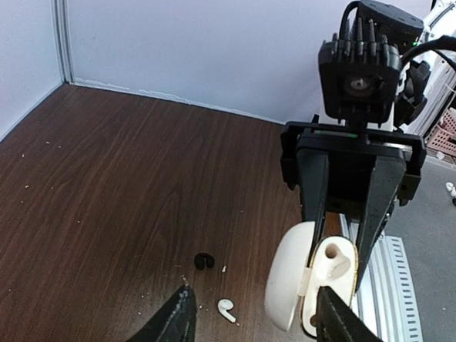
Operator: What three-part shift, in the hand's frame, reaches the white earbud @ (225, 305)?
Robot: Left 3.6 centimetres, then down 18.3 centimetres, then forward 12.3 centimetres.
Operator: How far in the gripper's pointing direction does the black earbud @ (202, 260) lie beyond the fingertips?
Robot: Around 17.6 centimetres.
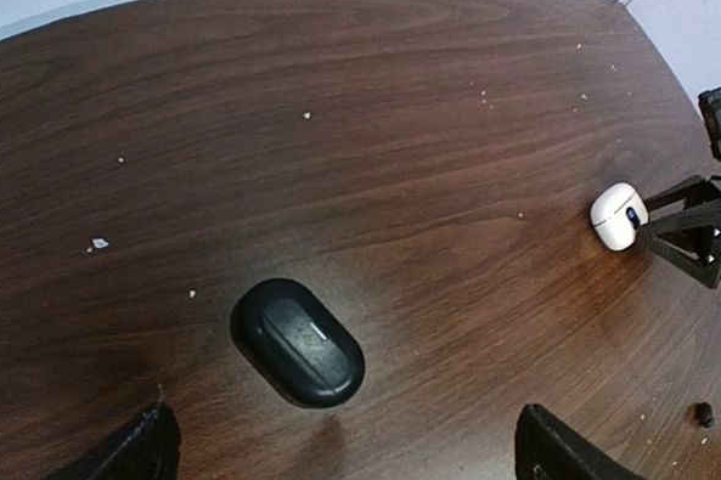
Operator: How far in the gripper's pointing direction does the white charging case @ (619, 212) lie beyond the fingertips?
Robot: Around 18.1 centimetres.
